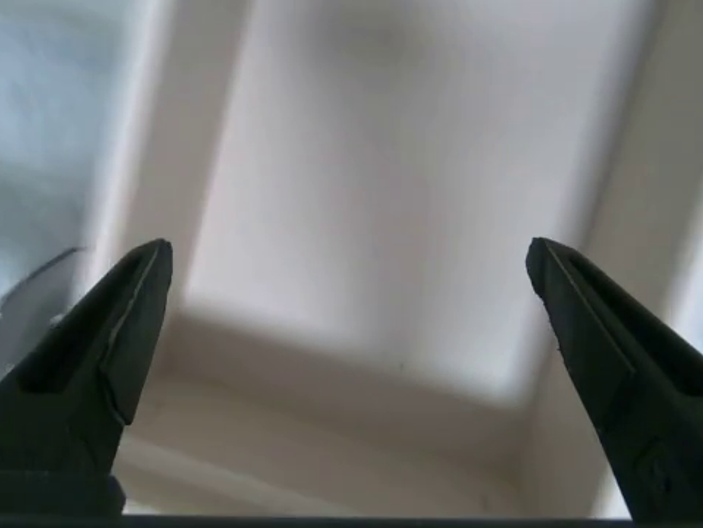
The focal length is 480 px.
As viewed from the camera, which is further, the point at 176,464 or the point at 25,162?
the point at 25,162

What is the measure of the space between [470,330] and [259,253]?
20.5cm

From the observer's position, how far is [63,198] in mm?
800

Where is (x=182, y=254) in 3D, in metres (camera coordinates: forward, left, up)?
(0.411, 0.149, 0.008)

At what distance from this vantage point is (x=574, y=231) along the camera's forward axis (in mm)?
421

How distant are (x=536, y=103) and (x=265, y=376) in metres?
0.34

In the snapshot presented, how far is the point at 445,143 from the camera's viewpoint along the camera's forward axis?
0.44 meters

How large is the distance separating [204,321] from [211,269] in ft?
0.16

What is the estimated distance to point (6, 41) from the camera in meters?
0.79

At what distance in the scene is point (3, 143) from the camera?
799 millimetres

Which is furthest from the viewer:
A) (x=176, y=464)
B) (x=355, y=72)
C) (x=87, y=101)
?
(x=87, y=101)

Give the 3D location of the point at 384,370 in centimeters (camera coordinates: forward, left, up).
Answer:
(44.2, -2.9, -9.7)

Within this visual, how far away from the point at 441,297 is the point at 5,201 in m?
0.80

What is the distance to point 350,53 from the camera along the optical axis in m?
0.43

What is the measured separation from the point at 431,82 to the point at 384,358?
25.0cm

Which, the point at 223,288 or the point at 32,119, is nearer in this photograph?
the point at 223,288

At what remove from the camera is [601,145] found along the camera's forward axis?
41.6 cm

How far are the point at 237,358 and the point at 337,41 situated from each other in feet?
0.99

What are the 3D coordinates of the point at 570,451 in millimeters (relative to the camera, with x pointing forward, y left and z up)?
(354, -155, -134)

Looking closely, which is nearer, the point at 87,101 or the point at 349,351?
the point at 349,351

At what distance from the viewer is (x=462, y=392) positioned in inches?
17.31

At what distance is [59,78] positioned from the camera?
0.79m

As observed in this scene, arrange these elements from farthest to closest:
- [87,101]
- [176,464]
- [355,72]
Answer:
[87,101], [355,72], [176,464]
